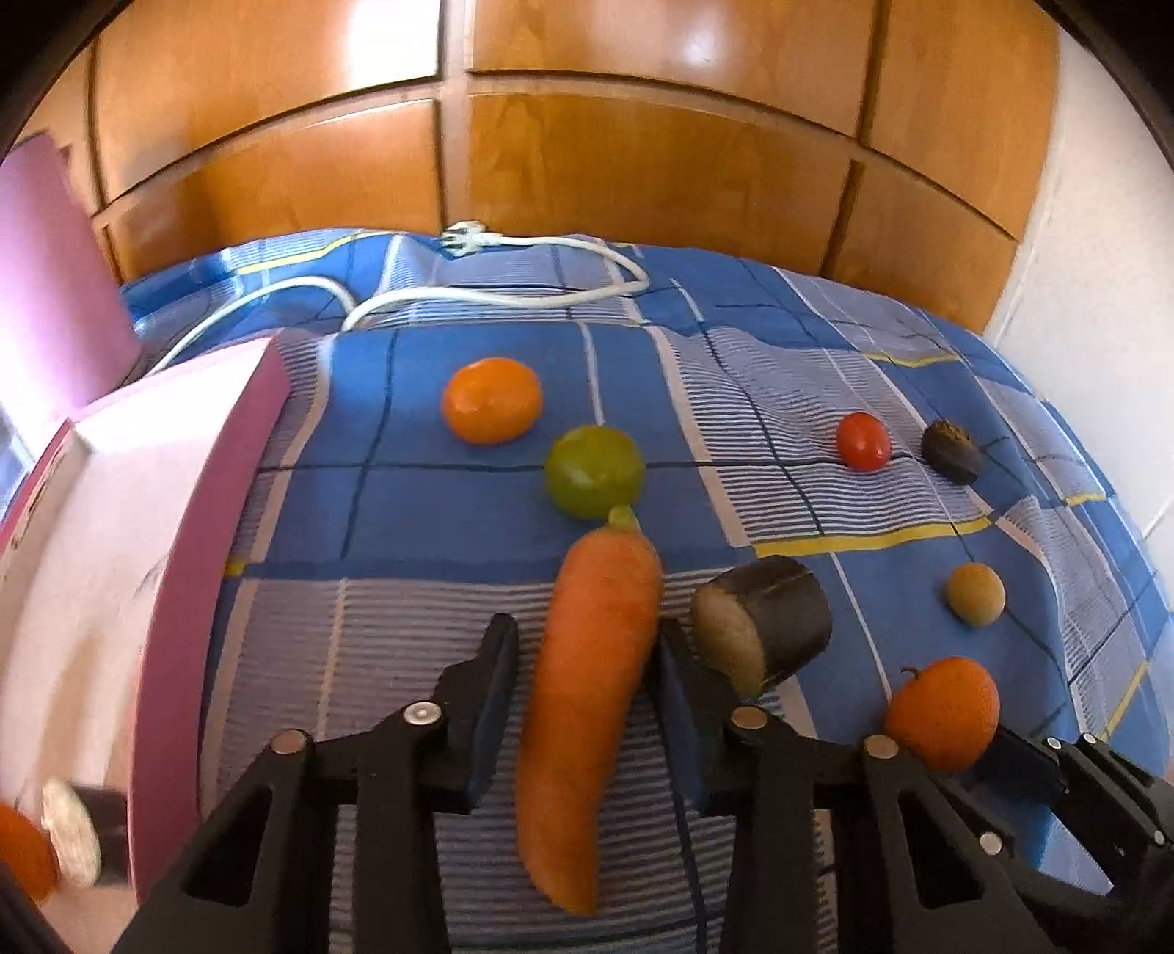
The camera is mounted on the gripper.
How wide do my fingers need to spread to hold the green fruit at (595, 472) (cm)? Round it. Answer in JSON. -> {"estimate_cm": 3}
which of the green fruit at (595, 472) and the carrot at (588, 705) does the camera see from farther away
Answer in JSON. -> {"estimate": "green fruit"}
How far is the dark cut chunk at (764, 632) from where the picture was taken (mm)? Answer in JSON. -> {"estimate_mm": 97}
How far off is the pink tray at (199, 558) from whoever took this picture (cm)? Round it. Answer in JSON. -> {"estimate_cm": 10}
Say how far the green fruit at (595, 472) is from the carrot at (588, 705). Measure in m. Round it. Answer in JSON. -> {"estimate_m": 0.07}
